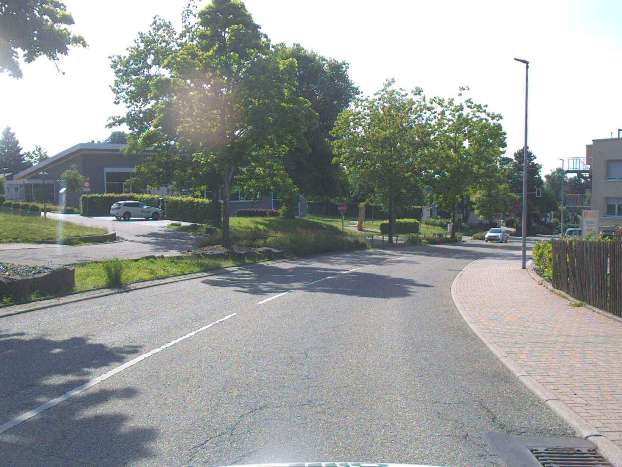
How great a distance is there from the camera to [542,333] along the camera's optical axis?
9.32 meters

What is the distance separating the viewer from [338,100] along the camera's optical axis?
5874 cm

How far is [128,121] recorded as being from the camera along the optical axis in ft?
143

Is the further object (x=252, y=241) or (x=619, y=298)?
(x=252, y=241)

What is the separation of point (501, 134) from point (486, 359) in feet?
186

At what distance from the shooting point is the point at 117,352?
7.87 meters

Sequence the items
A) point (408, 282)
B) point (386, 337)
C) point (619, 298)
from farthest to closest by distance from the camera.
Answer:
point (408, 282)
point (619, 298)
point (386, 337)

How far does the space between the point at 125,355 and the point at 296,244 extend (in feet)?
73.3

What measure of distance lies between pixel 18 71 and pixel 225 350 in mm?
9582

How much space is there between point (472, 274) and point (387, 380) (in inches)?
628

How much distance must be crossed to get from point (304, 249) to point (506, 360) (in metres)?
22.9

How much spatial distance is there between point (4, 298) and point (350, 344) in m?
6.98

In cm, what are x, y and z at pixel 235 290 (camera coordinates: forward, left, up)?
(1573, 189, -135)

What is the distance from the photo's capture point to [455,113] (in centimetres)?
5979

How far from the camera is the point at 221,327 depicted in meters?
9.95

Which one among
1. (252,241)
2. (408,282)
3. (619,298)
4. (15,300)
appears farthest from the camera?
(252,241)

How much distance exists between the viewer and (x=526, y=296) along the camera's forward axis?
14.2 meters

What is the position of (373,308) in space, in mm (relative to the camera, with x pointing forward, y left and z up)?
(12595, -1239, -1429)

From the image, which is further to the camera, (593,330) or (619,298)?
(619,298)

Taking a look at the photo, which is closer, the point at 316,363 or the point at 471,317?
the point at 316,363

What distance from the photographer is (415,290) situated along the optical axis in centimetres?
1657

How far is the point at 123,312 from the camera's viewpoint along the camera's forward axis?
11448 mm

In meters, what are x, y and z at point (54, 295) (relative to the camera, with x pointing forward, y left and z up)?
(12.99, 5.33, -1.22)
